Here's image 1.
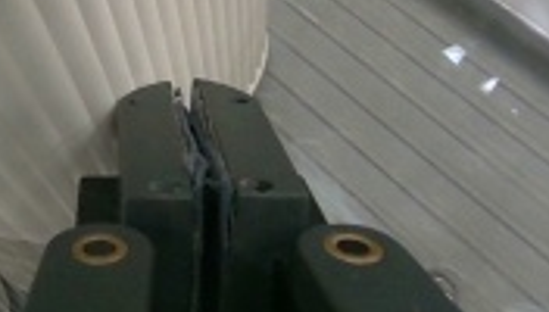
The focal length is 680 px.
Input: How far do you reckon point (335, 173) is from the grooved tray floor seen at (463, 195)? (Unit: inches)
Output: ~1.2 in
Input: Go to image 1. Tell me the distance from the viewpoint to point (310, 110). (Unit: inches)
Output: ~7.3 in
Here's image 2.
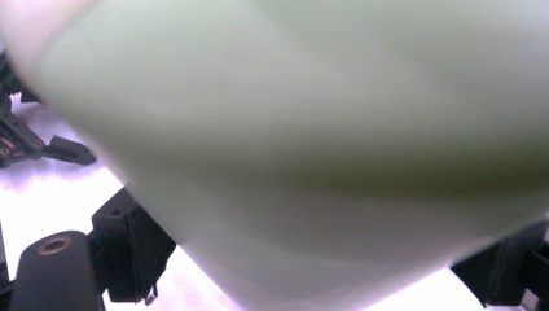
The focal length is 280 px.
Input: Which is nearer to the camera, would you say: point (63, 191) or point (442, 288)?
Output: point (442, 288)
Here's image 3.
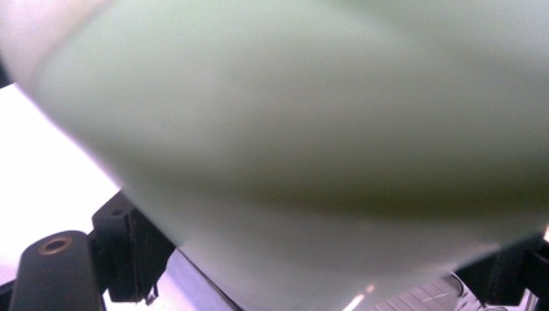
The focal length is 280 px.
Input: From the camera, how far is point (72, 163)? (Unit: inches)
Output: ~11.3 in
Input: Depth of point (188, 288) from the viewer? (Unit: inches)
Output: ~9.0 in
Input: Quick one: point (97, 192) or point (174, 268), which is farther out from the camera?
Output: point (97, 192)
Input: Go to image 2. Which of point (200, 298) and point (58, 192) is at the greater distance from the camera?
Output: point (58, 192)
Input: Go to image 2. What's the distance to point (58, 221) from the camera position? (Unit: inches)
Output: ~9.8 in
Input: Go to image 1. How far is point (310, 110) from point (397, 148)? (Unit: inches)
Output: ~0.9 in
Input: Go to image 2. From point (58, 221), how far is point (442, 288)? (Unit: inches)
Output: ~12.8 in
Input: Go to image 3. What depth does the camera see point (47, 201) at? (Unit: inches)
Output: ~10.4 in
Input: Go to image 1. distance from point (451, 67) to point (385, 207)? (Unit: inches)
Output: ~1.7 in
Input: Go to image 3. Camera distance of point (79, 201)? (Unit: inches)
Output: ~10.5 in
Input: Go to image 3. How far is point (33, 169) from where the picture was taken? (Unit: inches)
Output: ~11.1 in
